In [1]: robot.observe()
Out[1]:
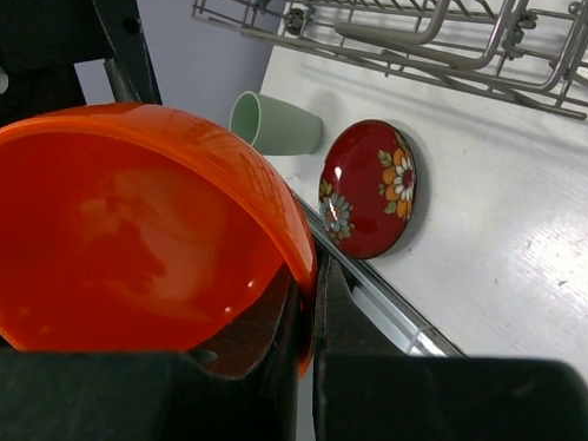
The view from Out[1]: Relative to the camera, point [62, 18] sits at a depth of 212 millimetres.
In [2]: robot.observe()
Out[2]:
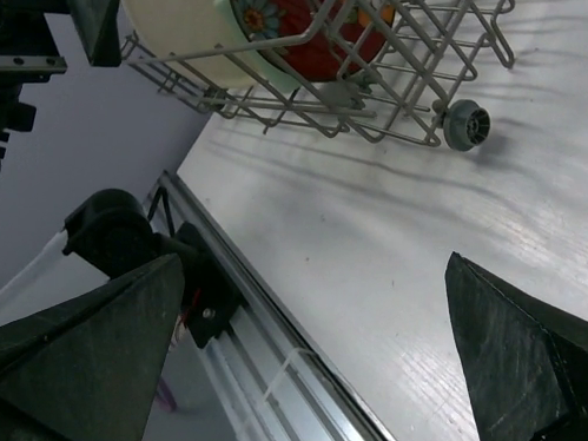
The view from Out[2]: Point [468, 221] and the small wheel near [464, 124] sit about 66 millimetres from each other.
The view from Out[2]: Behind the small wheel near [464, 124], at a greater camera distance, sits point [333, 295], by 81 millimetres.
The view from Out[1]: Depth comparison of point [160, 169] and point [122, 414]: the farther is point [160, 169].
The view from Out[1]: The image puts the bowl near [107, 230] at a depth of 173 millimetres.
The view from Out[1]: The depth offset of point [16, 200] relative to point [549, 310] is -212 millimetres.
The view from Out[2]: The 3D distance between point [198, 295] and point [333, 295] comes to 192 millimetres.
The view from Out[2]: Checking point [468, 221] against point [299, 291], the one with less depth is point [468, 221].
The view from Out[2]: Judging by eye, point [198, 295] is 517 millimetres from the camera.
